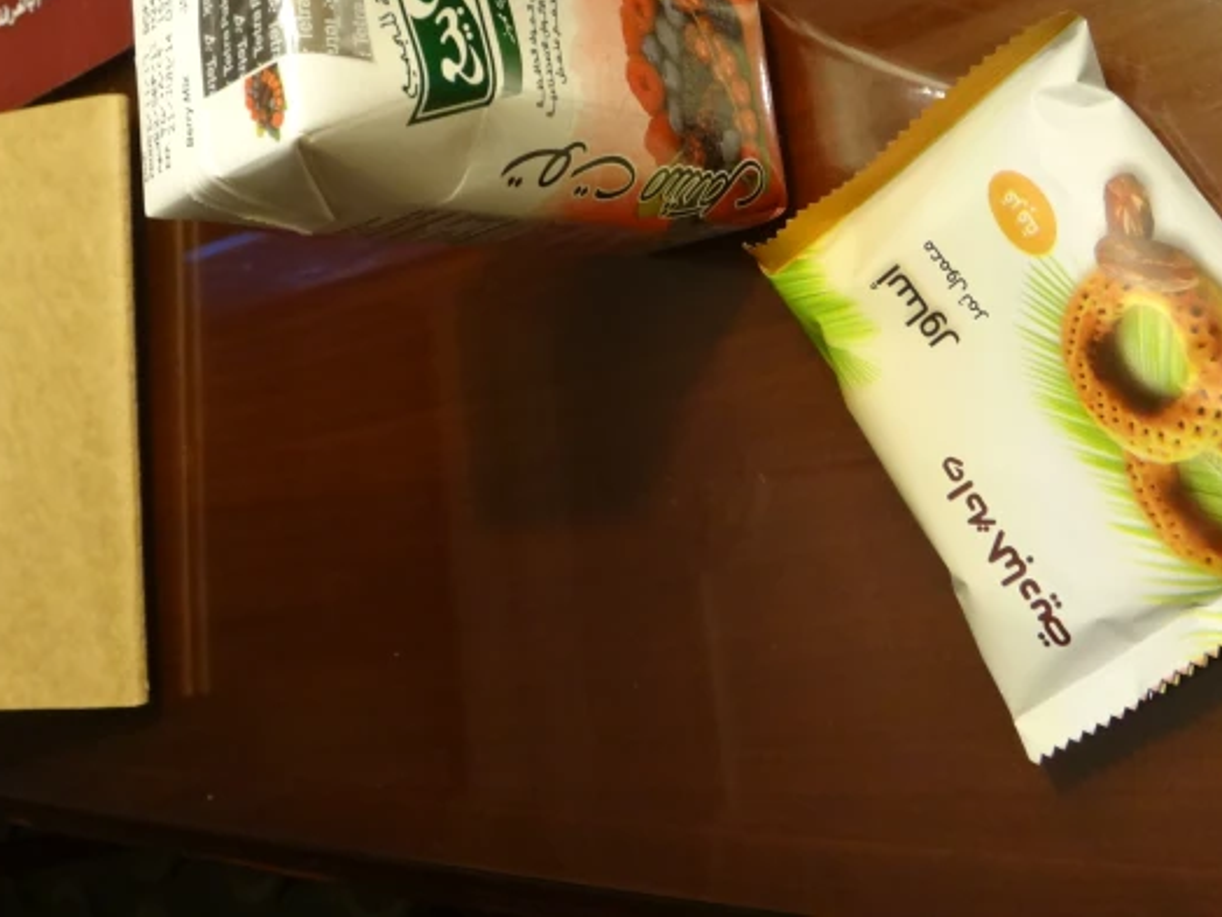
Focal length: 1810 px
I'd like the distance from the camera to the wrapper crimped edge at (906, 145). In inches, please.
11.2 in

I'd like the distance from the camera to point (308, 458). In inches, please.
15.3 in

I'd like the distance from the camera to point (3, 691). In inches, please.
16.1 in

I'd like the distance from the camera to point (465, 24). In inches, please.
10.0 in

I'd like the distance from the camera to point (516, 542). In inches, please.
13.7 in

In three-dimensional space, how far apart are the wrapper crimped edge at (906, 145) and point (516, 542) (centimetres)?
11.4 cm

